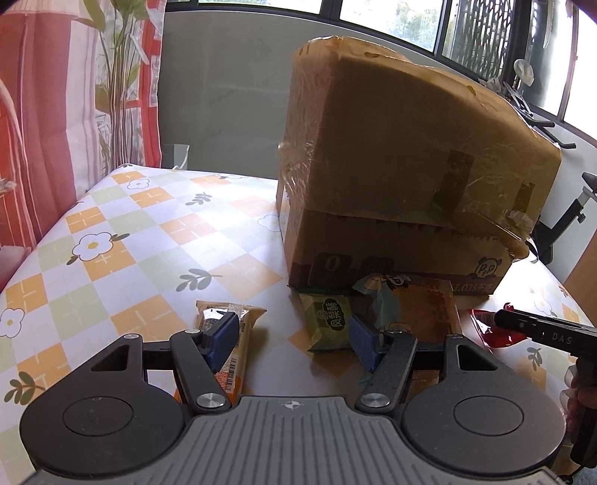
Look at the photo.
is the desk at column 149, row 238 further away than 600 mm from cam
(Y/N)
N
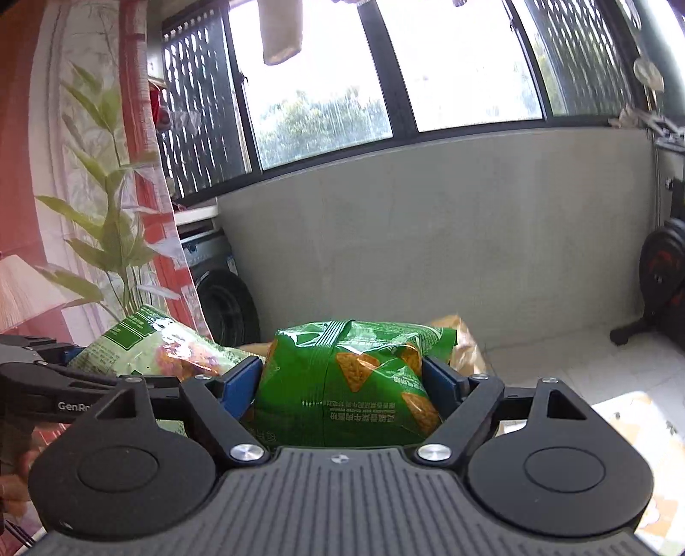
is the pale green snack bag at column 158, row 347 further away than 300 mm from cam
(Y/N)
N
